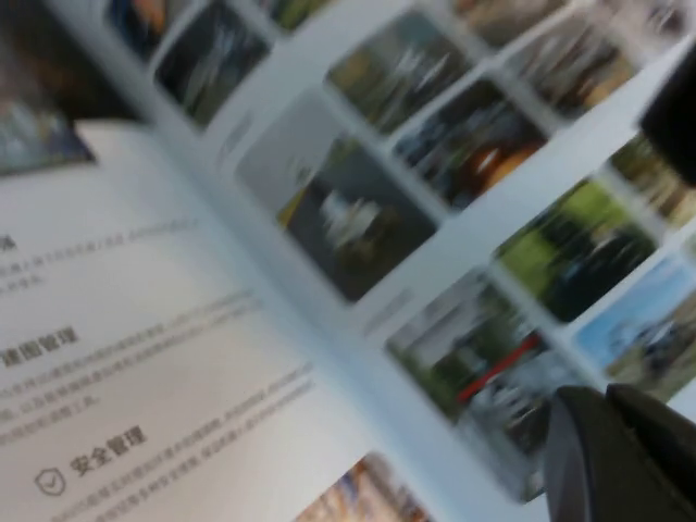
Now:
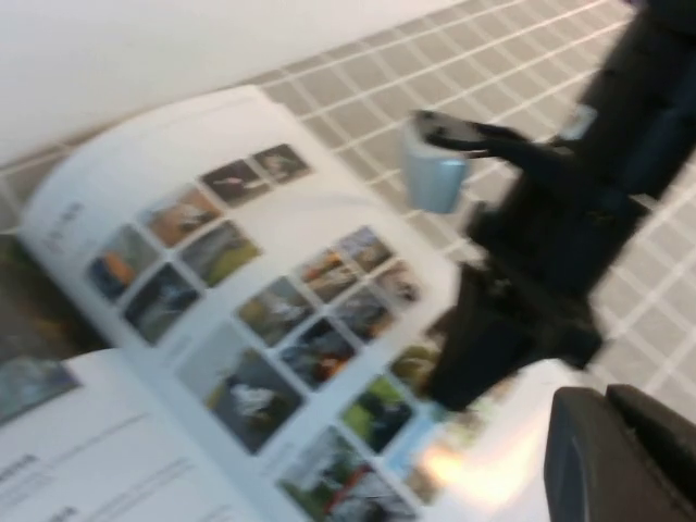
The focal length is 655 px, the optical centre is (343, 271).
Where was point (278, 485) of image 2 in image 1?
[387, 351]
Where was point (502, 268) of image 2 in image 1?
moved
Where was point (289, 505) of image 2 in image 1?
[401, 382]
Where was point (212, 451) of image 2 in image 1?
[286, 291]
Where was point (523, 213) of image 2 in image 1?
moved
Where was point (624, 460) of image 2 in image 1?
on the gripper
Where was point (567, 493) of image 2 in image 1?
on the gripper
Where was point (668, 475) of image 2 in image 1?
on the gripper
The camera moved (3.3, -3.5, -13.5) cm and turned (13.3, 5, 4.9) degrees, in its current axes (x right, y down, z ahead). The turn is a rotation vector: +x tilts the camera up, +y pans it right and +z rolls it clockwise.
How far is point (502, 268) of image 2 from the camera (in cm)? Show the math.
Match in image 1: it moved, so can't triangulate
Depth: about 32.5 cm
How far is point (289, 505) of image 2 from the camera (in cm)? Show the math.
Match in image 1: (401, 382)
Lens distortion: small
With the camera's turn undone = (401, 382) rotated by (-13.3, -5, -4.9) degrees = (362, 543)
Disparity in x = 362 - 289 = 73 px
Pixels from centre = 362 - 343 = 19 px
Depth = (focal length * move right - pixels from centre * move ahead) / disparity = (655 * 3.3 - 19 * (-13.5)) / 73 = (2161.5 - (-256.5)) / 73 = 2418 / 73 = 33.1 cm
